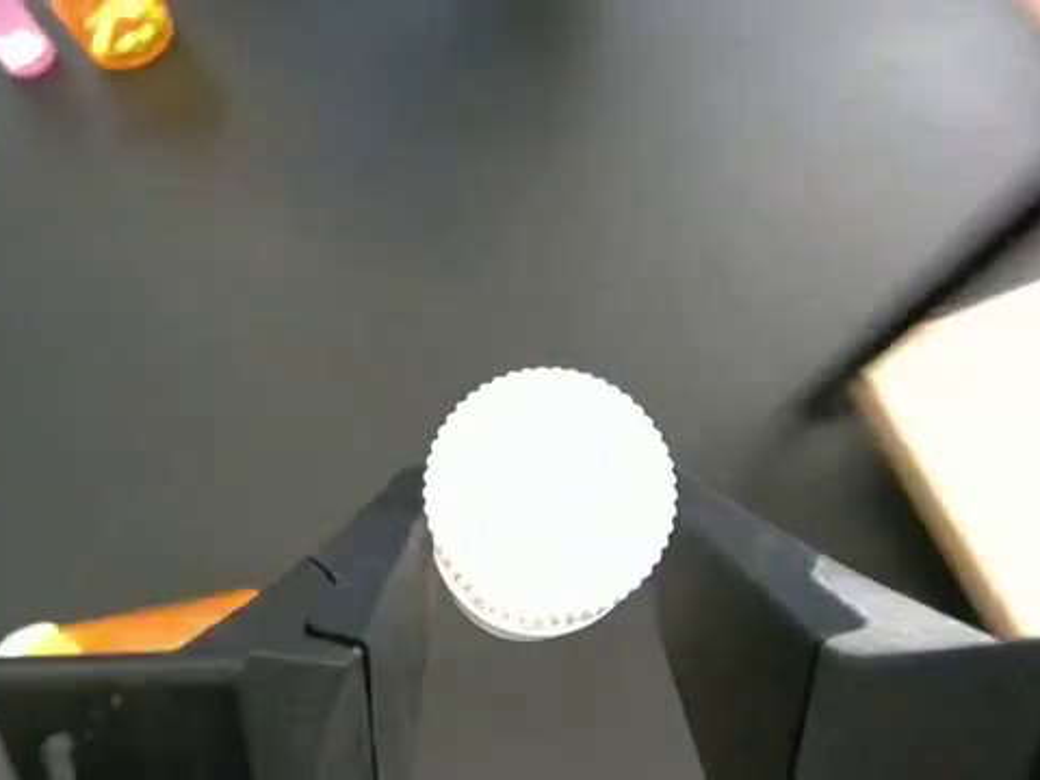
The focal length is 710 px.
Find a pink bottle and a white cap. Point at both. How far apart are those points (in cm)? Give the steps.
Pink bottle: pixel (7, 31), depth ≈ 30.0 cm
White cap: pixel (547, 469), depth ≈ 8.8 cm
Gap across the image ≈ 26.8 cm
Depth gap = 30.0 - 8.8 = 21.2 cm
Straight-line distance = √(gap across the image² + depth gap²) = √(26.8² + 21.2²) = 34.2 cm
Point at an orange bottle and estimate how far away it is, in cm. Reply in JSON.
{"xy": [124, 40], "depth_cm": 30.4}
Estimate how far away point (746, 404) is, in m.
0.247
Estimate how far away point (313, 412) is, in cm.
25.2
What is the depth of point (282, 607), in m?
0.066
